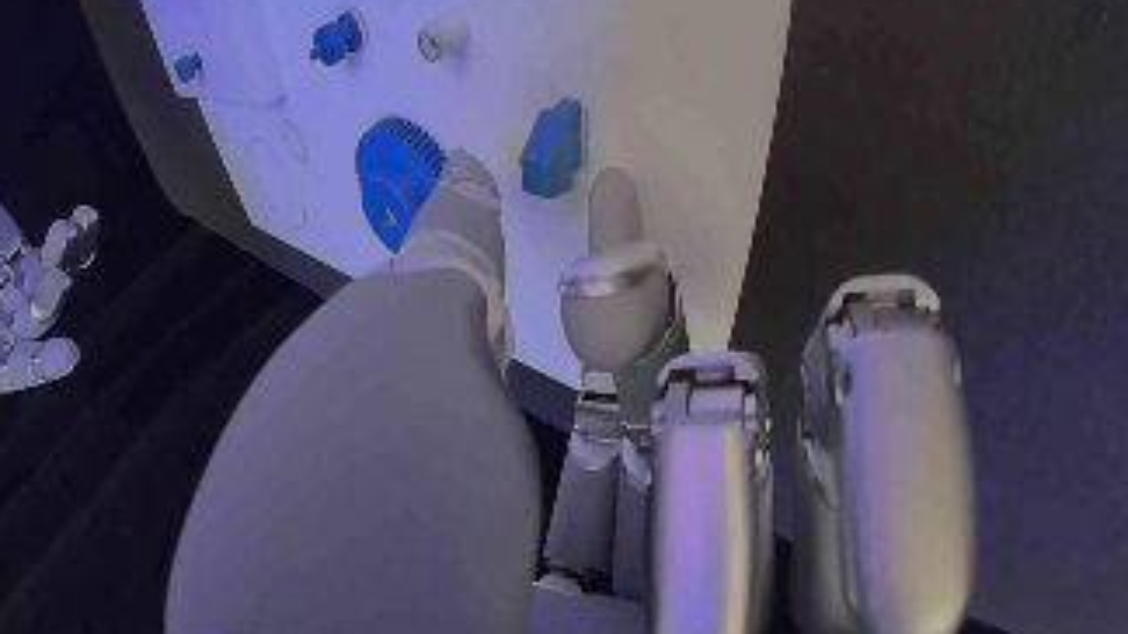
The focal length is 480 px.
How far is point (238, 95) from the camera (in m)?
0.244
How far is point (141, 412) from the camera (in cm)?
67.6
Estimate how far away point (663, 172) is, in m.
0.146
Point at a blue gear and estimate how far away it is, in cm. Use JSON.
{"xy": [398, 165], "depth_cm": 20.0}
